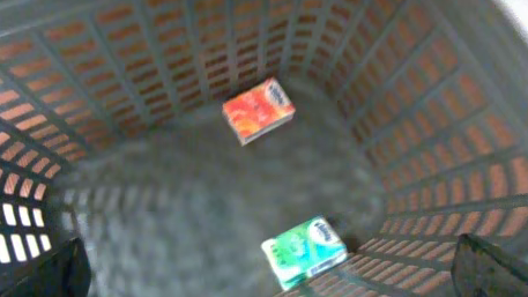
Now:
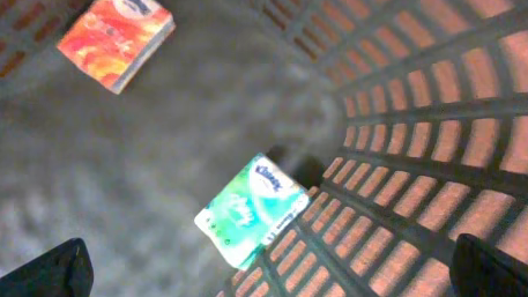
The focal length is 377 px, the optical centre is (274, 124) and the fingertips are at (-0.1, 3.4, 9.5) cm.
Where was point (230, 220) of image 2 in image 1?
[288, 250]
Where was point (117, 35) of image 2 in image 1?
[260, 110]
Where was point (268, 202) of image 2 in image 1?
[318, 247]
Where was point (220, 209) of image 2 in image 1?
[283, 241]
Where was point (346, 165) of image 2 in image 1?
[378, 243]
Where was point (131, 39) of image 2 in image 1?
[267, 115]
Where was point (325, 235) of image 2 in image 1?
[353, 280]
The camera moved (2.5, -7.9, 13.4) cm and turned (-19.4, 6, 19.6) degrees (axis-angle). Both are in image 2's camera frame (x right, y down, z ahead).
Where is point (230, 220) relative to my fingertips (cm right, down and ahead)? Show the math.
Match in image 1: (288, 250)
Lens distortion: small
Corrected for the turn = (288, 250) rotated by (19.4, -6, -19.6) degrees = (267, 115)
Parallax in y = 115 - 220 = -105 px
Pixels from centre = 115 - 124 = -9 px
Depth = (focal length × move down - pixels from centre × move ahead) / parallax = (377 × (-7.9) - (-9) × 13.4) / (-105) = (-2978.3 - (-120.6)) / (-105) = -2857.7 / (-105) = 27.2 cm
Right of the camera = (x - centre x) × depth / focal length = (230 - 274) × 27.2 / 377 = -3.2 cm
Down from the camera = (y - centre y) × depth / focal length = (220 - 124) × 27.2 / 377 = 6.9 cm
Offset = (right, down, depth) - fingertips = (-3.2, 6.9, 27.2) - (-0.1, 3.4, 9.5) = (-3.1, 3.5, 17.7) cm
Would closing now pinch that exact spot? no
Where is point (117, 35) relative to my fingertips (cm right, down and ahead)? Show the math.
Match in image 1: (260, 110)
Lens distortion: small
Corrected for the turn = (260, 110) rotated by (19.4, -6, -19.6) degrees = (191, -10)
Parallax in x = 191 - 117 = 74 px
Pixels from centre = 191 - 274 = -83 px
Depth = (focal length × move right - pixels from centre × move ahead) / parallax = (377 × 2.5 - (-83) × 13.4) / 74 = (942.5 - (-1112.2)) / 74 = 2054.7 / 74 = 27.8 cm
Right of the camera = (x - centre x) × depth / focal length = (117 - 274) × 27.8 / 377 = -11.6 cm
Down from the camera = (y - centre y) × depth / focal length = (35 - 124) × 27.8 / 377 = -6.6 cm
Offset = (right, down, depth) - fingertips = (-11.6, -6.6, 27.8) - (-0.1, 3.4, 9.5) = (-11.5, -10.0, 18.3) cm
Would closing now pinch that exact spot? no
